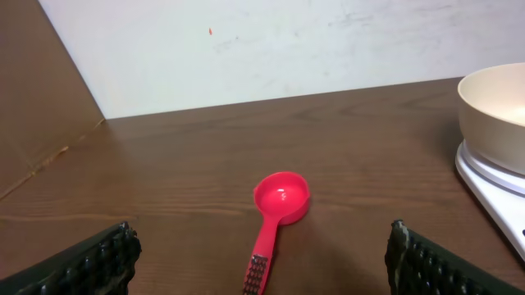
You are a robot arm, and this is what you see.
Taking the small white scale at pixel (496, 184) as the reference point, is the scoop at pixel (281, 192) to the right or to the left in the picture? left
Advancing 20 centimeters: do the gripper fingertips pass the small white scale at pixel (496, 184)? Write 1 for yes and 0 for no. 1
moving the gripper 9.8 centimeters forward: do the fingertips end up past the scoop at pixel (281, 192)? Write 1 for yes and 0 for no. 0
